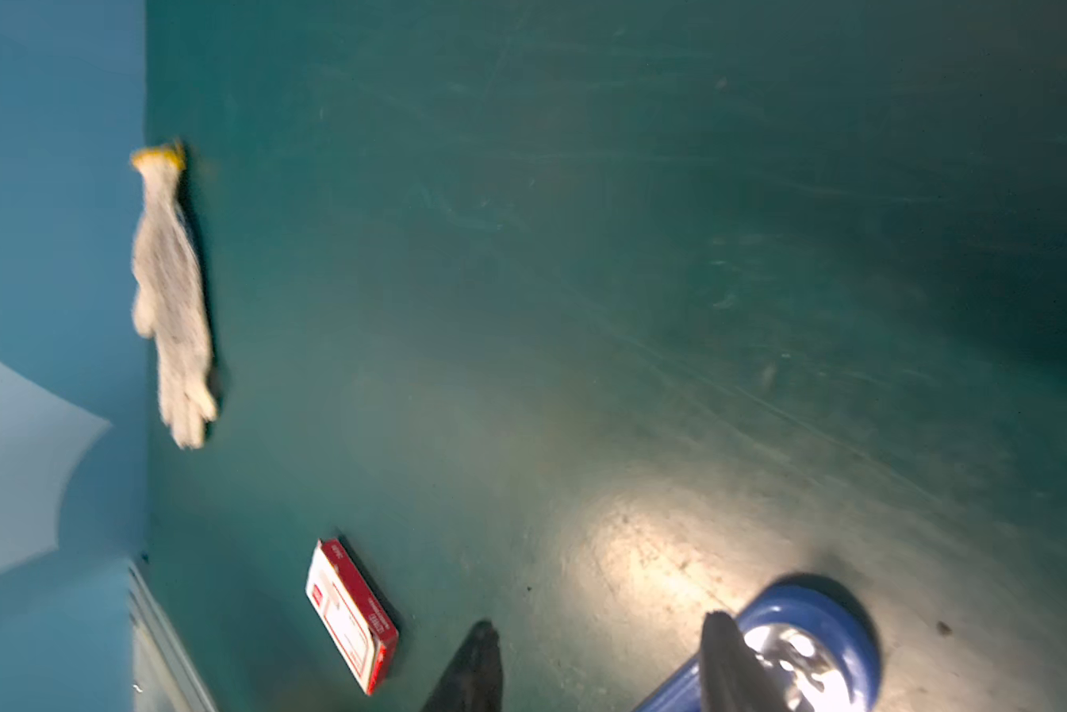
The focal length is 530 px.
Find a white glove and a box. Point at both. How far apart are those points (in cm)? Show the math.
White glove: pixel (170, 302), depth ≈ 43.0 cm
Box: pixel (361, 629), depth ≈ 28.1 cm
Offset across the image ≈ 27.7 cm
Depth offset = 43.0 − 28.1 = 14.9 cm
Straight-line distance = √(offset across the image² + depth offset²) = √(27.7² + 14.9²) = 31.5 cm
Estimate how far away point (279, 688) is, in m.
0.384
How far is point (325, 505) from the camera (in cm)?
32.0
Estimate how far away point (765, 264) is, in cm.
15.1
